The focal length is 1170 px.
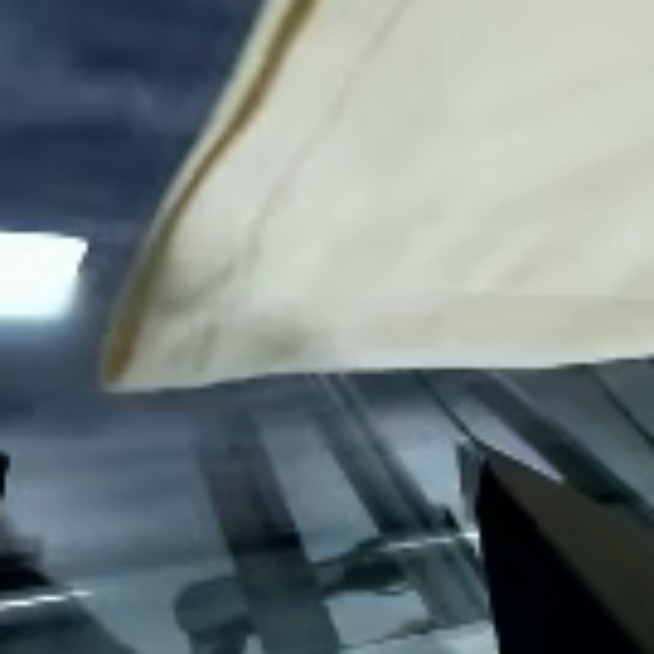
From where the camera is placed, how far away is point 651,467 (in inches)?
14.13

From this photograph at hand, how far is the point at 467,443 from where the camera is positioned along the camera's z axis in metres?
0.29

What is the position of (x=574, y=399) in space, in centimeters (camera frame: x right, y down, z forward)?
(6.2, 1.8, 29.8)

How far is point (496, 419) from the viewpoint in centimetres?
28.5

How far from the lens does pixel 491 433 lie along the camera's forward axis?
0.29 meters

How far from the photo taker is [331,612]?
0.32m

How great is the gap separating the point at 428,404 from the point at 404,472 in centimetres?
2.6

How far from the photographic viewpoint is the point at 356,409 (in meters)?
0.25

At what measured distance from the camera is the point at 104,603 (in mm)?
264

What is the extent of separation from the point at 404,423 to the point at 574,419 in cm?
6.1

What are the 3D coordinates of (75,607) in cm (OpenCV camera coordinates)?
(-5.7, 6.3, 25.9)

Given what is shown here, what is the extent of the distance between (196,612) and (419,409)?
0.08m

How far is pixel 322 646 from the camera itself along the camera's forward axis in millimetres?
332

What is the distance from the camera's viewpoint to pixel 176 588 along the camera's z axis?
0.27 meters

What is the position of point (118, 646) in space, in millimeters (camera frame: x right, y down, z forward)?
(-51, 78, 282)
